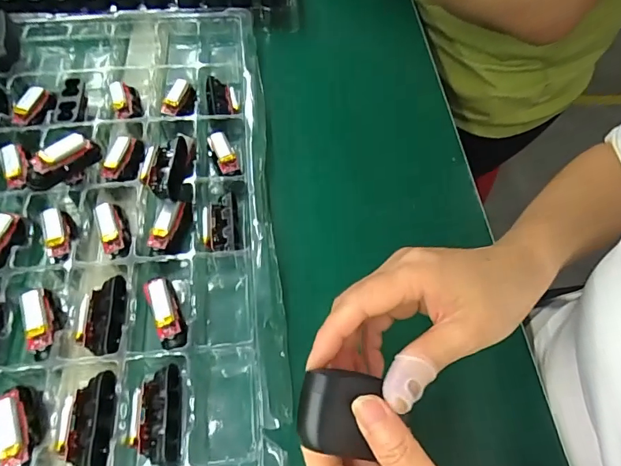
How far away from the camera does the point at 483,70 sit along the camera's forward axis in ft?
2.11

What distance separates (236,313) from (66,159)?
17.9cm

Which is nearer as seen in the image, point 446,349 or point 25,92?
point 446,349

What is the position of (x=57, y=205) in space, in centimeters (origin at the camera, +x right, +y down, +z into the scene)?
(-21.5, -2.3, 38.4)

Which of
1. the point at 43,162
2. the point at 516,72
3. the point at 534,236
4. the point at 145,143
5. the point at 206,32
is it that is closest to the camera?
the point at 534,236

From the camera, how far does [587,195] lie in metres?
0.33

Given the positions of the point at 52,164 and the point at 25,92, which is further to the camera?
the point at 25,92

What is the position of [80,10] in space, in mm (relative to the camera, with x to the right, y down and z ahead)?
(-246, -238, 484)

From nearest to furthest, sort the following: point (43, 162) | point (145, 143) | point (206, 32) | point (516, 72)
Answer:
point (43, 162), point (145, 143), point (206, 32), point (516, 72)

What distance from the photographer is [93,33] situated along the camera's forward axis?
49.2cm

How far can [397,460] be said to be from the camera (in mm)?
206

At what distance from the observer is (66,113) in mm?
408

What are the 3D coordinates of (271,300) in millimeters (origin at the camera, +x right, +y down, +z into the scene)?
(-27, 47, 314)

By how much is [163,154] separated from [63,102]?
129mm

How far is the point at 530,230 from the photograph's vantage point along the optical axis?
28.0cm

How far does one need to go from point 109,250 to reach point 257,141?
0.516 feet

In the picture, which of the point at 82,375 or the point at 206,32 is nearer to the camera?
the point at 82,375

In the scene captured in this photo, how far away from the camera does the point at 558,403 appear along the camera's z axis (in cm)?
32.9

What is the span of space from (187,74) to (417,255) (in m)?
0.35

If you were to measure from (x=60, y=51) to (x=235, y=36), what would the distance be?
0.19m

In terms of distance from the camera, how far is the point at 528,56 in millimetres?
638

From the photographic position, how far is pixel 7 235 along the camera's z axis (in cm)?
34.8

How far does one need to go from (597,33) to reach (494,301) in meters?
0.60
